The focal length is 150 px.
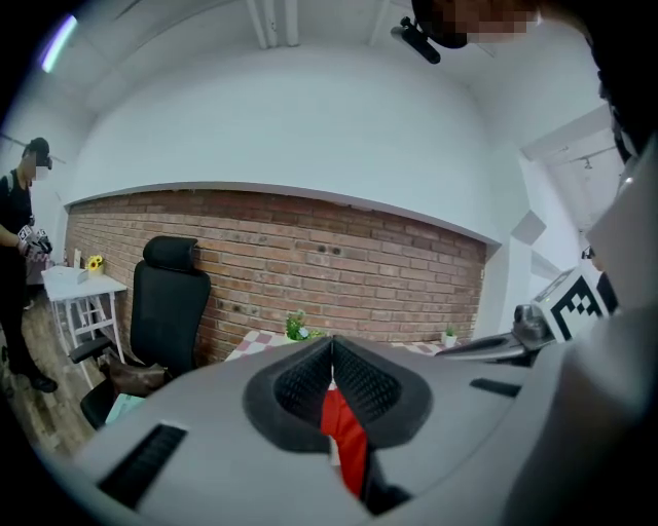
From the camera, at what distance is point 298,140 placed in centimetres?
58.3

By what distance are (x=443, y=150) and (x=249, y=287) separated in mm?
1283

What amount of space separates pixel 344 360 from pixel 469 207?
40.32 inches

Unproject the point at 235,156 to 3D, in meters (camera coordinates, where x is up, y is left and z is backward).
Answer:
(0.478, 0.417, -0.562)

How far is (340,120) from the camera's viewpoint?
0.597 m

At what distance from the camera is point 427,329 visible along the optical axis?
2.571 feet

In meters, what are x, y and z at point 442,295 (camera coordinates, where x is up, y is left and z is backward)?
(-0.196, -0.675, -0.792)

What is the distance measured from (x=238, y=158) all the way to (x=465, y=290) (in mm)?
1461

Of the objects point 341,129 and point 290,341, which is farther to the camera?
point 341,129

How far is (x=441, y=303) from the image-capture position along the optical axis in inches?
31.17

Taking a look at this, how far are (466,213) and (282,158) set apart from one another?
95.9cm

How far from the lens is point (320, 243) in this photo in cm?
73.4

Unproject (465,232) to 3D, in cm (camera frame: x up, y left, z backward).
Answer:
(16.9, -77.8, -71.2)

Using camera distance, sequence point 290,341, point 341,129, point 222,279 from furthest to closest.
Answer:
point 222,279
point 341,129
point 290,341

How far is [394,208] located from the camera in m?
0.642

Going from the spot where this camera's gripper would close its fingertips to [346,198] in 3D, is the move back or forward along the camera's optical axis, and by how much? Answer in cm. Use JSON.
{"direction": "forward", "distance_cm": 52.7}

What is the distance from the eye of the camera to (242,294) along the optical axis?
2.303ft

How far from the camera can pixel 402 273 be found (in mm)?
769

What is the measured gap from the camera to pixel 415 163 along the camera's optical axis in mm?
629

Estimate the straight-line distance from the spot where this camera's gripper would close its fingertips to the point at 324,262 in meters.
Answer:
0.629

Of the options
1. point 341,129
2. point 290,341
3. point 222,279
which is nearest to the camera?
point 290,341

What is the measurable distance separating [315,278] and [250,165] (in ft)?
1.937

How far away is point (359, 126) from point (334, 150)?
20.5 cm

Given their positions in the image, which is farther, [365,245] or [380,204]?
[365,245]

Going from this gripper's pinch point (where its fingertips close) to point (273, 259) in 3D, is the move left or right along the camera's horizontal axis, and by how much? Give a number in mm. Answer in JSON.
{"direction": "left", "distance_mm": 267}

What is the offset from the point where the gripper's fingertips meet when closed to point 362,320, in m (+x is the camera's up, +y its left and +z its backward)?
(-0.239, -0.163, -0.641)

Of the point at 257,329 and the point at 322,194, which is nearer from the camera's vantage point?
the point at 322,194
